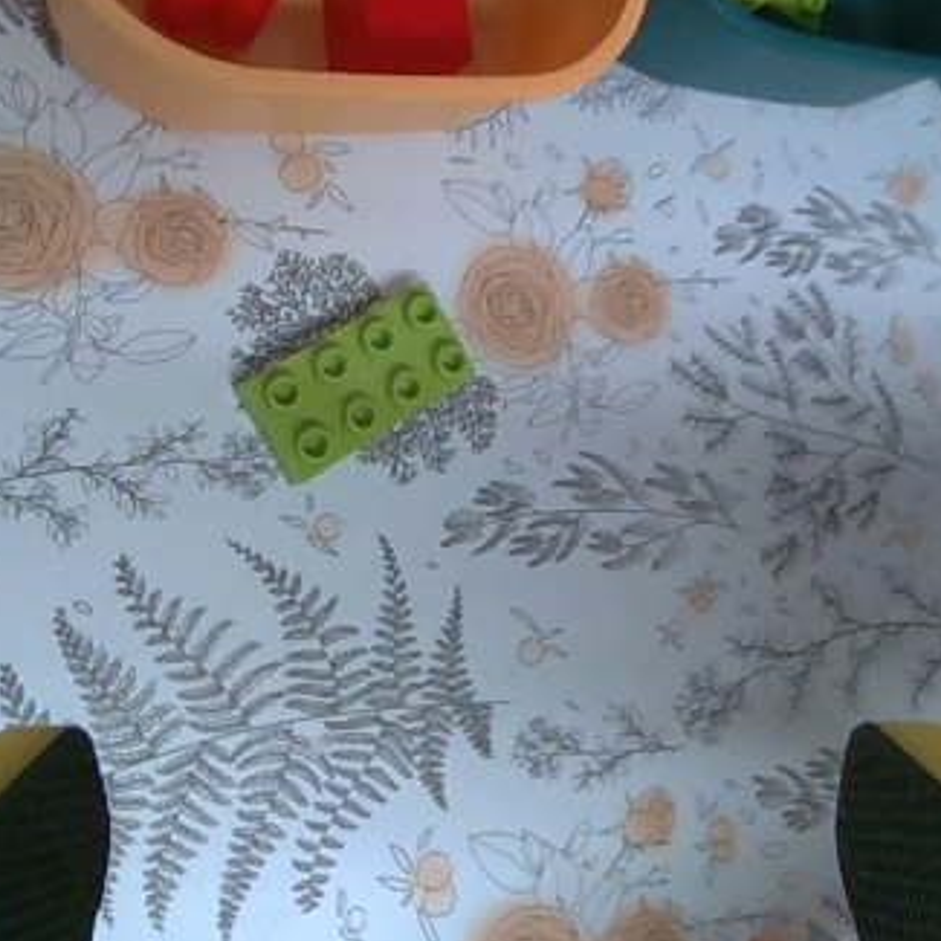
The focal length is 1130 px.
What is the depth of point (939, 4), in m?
0.410
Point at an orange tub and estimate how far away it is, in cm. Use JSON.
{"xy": [351, 88], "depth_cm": 26.5}
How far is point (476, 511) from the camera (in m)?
0.334
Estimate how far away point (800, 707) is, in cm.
37.2
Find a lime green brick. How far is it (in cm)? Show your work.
Position in the image: (357, 374)
Endpoints: (265, 438), (451, 326)
Size in the image = √((451 − 265)² + (438 − 326)²) = 217 px
Actual size ≈ 6.4 cm
Distance = focal length × actual size / size in the image = 1130 × 6.4 / 217 = 33.3 cm
